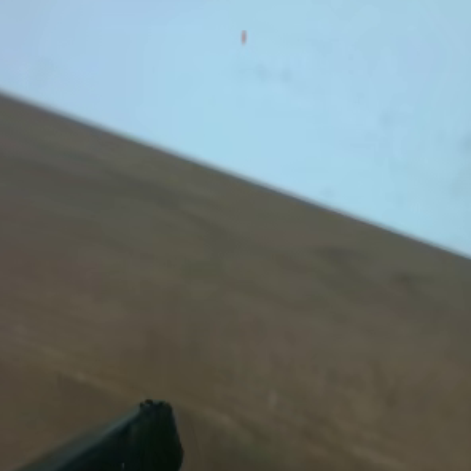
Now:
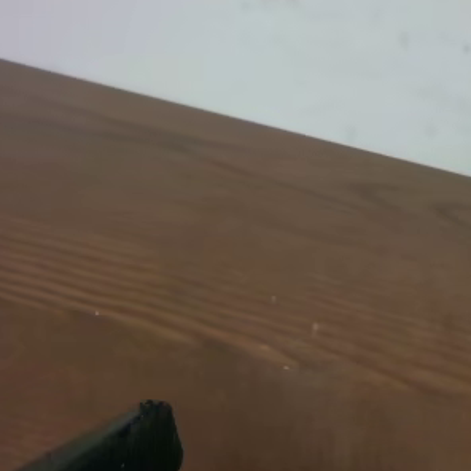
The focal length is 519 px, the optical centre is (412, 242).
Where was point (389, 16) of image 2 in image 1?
[371, 100]
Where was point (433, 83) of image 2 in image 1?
[407, 161]
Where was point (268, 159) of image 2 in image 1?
[247, 219]
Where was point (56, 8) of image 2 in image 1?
[64, 56]
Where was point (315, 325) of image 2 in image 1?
[272, 397]
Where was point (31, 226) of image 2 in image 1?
[25, 283]
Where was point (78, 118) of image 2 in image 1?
[75, 165]
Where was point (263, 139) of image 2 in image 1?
[245, 195]
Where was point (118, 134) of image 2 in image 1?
[111, 185]
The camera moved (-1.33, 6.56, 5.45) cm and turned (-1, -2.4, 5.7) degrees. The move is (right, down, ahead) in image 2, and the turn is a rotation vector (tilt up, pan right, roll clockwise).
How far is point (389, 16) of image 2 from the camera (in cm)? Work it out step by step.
Match in image 1: (371, 100)
Lens distortion: small
Corrected for the turn = (371, 100) rotated by (1, 2.4, -5.7) degrees = (378, 94)
Disparity in y = 94 − 16 = 78 px
Pixels from centre = 94 − 242 = -148 px
Depth = (focal length × move down − pixels from centre × move ahead) / disparity = (519 × 6.56 − (-148) × 5.45) / 78 = (3404.64 − (-806.6)) / 78 = 4211.24 / 78 = 54.0 cm
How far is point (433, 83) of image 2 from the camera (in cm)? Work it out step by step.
Match in image 1: (407, 161)
Lens distortion: small
Corrected for the turn = (407, 161) rotated by (1, 2.4, -5.7) degrees = (420, 152)
Disparity in y = 152 − 83 = 69 px
Pixels from centre = 152 − 242 = -90 px
Depth = (focal length × move down − pixels from centre × move ahead) / disparity = (519 × 6.56 − (-90) × 5.45) / 69 = (3404.64 − (-490.5)) / 69 = 3895.14 / 69 = 56.5 cm
